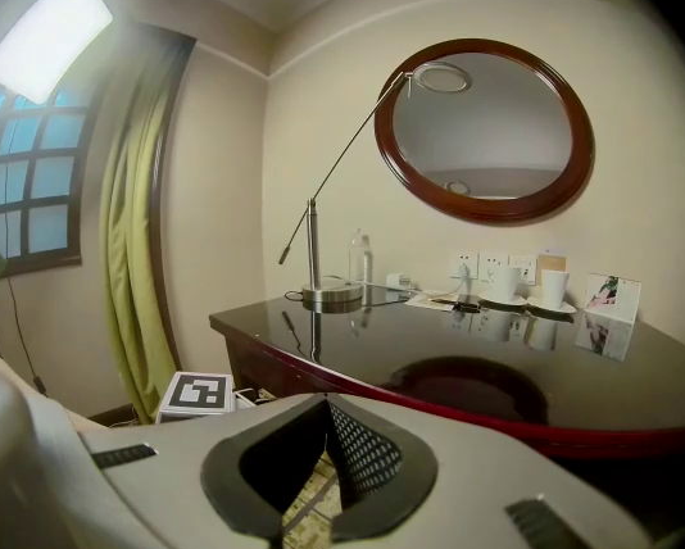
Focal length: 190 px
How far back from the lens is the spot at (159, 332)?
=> The depth is 613 mm.
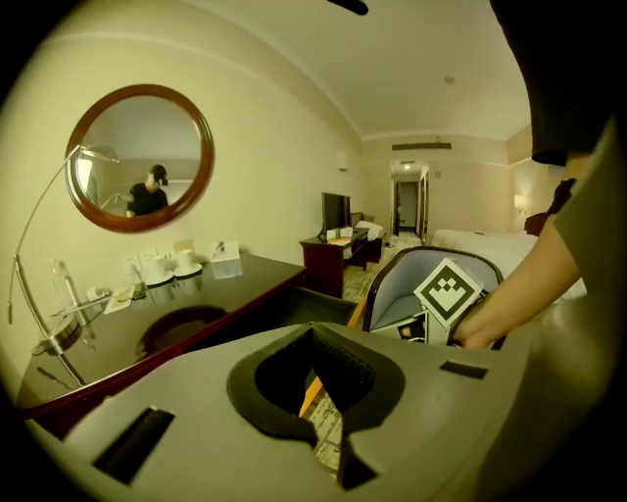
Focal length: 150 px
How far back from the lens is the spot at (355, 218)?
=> The depth is 2753 mm.
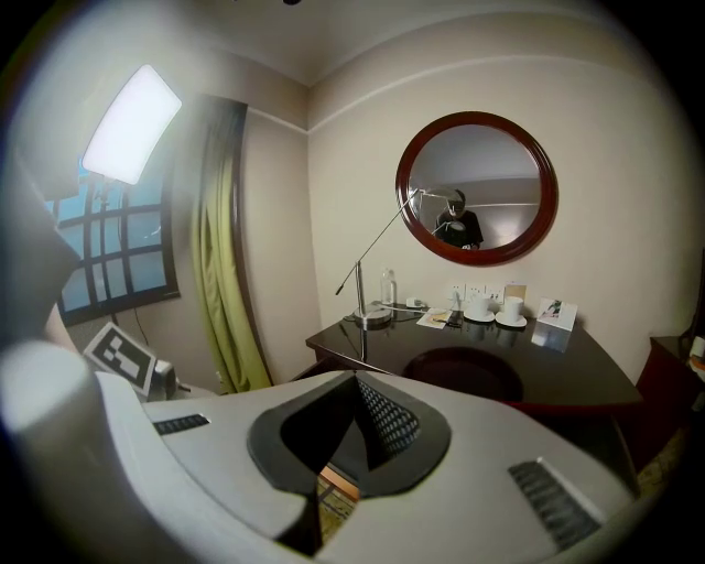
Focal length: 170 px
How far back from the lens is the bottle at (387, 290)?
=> The depth is 1015 mm.
